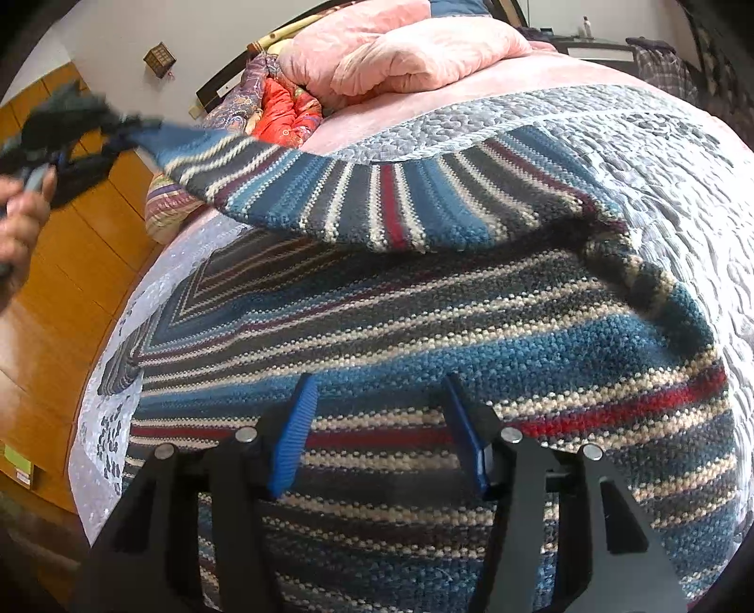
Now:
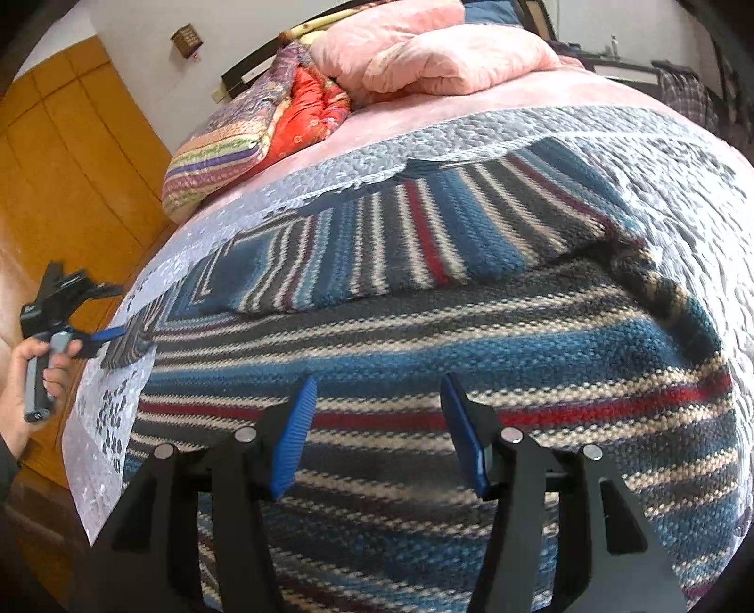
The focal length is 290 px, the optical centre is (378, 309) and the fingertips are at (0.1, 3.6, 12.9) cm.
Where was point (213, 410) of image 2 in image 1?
[193, 431]
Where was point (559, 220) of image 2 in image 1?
[533, 196]
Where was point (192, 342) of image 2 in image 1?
[173, 365]
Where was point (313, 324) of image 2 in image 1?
[276, 342]
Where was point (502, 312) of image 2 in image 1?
[457, 319]
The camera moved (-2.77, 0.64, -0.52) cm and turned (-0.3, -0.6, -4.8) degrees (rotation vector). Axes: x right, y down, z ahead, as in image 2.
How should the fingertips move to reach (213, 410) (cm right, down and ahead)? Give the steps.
Same point in image 1: (193, 431)
Lens distortion: too large to triangulate
Depth by eye: about 20.3 cm
Right of the camera: about -13.8 cm
Down from the camera: about 8.4 cm
From the fingertips = (right, down, depth) - fingertips = (-13.8, 8.4, 20.3) - (0.1, 3.6, 12.9) = (-13.9, 4.8, 7.4) cm
Between the fingers? no
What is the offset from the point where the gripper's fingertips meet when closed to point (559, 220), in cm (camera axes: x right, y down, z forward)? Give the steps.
Same point in image 1: (533, 196)
Lens distortion: too large to triangulate
Depth by eye: about 15.8 cm
Right of the camera: about 12.0 cm
Down from the camera: about -5.8 cm
From the fingertips = (right, down, depth) - fingertips = (12.0, -5.8, 15.8) - (0.1, 3.6, 12.9) = (11.9, -9.4, 2.9) cm
Between the fingers? no
